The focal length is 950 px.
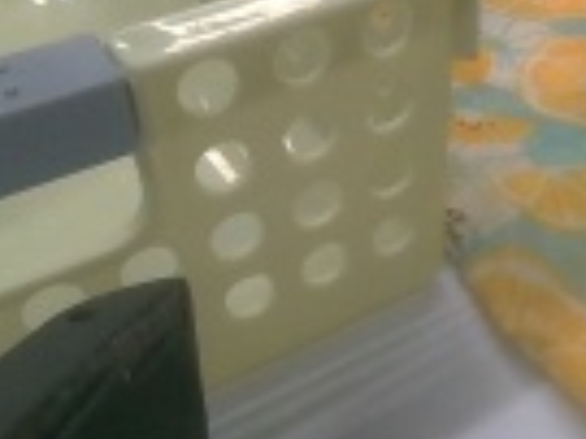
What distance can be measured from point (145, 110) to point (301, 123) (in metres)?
0.030

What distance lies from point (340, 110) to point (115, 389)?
0.273ft

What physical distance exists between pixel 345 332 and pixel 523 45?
0.370 feet

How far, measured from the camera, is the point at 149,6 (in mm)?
303

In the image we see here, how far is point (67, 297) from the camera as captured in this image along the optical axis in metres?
0.152

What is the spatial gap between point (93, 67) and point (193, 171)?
2.7 cm

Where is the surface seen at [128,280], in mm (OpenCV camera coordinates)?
(-24, 10, 157)

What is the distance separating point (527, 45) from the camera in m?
0.264

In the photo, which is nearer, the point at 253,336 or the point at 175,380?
the point at 175,380

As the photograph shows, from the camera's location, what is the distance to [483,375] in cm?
18.4

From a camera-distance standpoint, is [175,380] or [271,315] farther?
[271,315]

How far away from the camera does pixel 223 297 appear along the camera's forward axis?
0.564 ft

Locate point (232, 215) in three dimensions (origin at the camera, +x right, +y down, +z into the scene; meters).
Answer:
(-0.009, -0.001, 0.158)

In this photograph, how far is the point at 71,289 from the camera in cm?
15.2

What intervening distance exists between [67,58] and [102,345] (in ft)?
0.173

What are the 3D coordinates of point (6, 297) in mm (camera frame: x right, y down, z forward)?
(-39, 11, 146)

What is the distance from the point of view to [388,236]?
18.3 centimetres

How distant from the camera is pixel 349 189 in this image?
16.9 centimetres

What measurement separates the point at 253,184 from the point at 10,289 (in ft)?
0.123

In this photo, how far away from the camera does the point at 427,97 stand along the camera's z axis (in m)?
0.162
